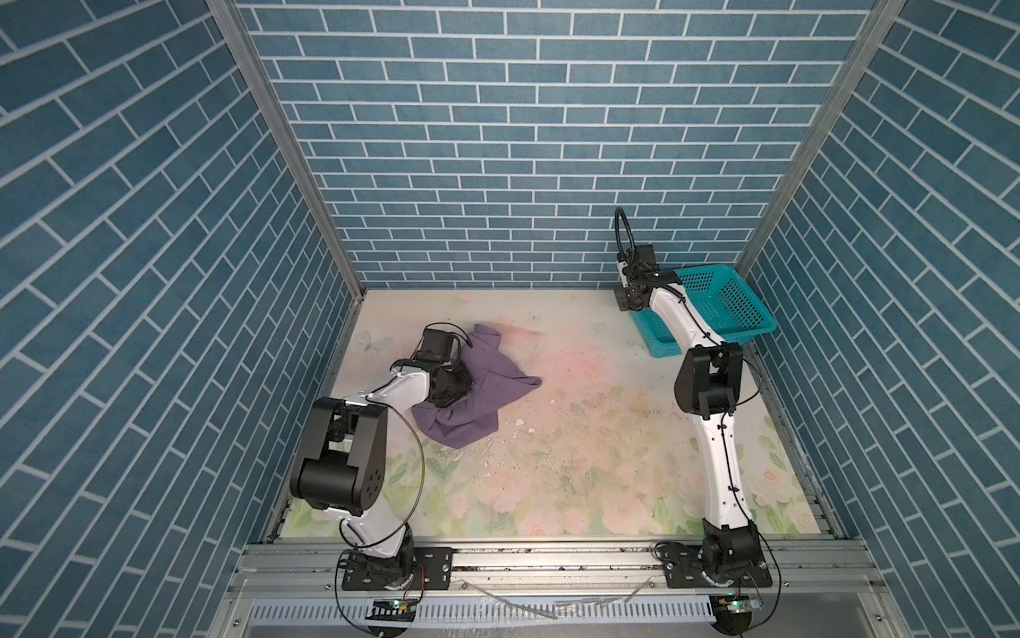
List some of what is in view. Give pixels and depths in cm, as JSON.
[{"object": "white slotted cable duct", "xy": [567, 611], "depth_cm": 71.5}, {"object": "aluminium front rail", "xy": [856, 568], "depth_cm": 77.4}]
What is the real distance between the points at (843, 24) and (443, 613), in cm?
132.9
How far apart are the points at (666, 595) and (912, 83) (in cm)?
101.8
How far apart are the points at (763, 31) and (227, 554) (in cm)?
141.5
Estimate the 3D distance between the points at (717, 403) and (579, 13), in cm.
75.4
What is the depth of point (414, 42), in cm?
75.8
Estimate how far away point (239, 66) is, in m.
0.761
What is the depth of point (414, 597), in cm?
72.5
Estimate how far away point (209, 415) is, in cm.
68.6
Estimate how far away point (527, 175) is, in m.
0.974
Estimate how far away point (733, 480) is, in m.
0.674
